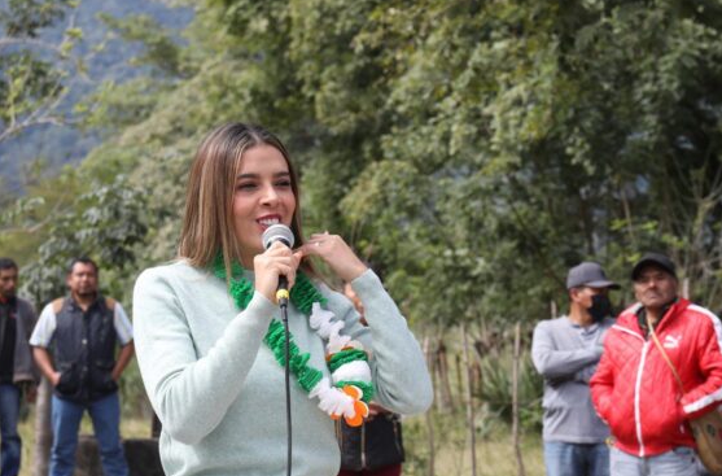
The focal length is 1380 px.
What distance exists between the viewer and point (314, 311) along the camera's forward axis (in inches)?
118

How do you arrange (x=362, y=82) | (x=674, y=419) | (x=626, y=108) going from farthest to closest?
(x=362, y=82) → (x=626, y=108) → (x=674, y=419)

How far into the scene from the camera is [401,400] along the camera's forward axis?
298cm

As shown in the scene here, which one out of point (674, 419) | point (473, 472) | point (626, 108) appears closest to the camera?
point (674, 419)

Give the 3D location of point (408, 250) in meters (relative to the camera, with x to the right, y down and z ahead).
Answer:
(0.74, 0.20, 21.32)

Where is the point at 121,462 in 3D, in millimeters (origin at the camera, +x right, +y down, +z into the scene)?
(-1797, 1680, 10258)

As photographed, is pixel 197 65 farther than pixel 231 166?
Yes

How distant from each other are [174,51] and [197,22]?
22.9 ft

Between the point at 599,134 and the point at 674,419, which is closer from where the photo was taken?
the point at 674,419

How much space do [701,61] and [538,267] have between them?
143 inches

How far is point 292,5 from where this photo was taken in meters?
19.6

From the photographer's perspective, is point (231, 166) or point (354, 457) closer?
point (231, 166)

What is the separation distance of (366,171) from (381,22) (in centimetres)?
896

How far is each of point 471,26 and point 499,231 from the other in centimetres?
884

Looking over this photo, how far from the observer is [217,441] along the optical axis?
9.01 feet

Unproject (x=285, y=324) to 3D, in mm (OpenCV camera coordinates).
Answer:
(-151, 174, 2766)

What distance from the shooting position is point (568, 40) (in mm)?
9331

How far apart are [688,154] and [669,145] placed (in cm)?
88

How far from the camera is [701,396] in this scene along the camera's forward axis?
254 inches

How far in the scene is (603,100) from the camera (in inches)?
665

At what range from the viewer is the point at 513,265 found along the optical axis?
19302mm

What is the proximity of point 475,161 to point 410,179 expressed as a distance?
1.20 m

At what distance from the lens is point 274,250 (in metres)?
2.73
